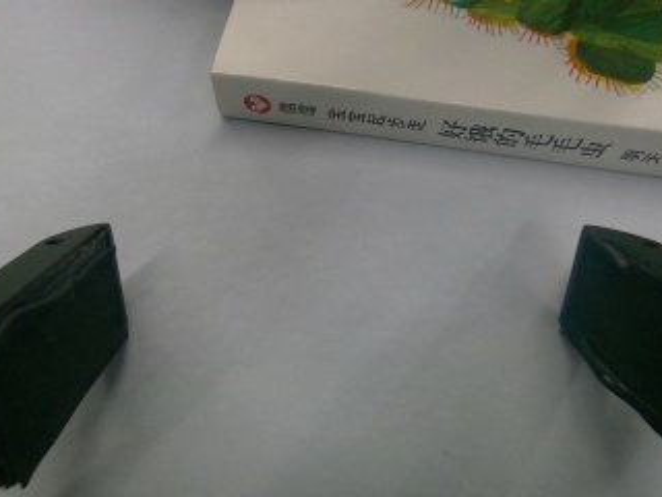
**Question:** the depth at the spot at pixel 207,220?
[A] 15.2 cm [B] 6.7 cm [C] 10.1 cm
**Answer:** C

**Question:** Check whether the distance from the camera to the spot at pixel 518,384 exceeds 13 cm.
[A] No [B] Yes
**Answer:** A

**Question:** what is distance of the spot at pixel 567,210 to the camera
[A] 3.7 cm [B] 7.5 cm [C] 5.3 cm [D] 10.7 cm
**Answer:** D

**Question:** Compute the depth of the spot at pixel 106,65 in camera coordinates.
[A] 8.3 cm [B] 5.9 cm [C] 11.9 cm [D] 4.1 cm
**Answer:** C

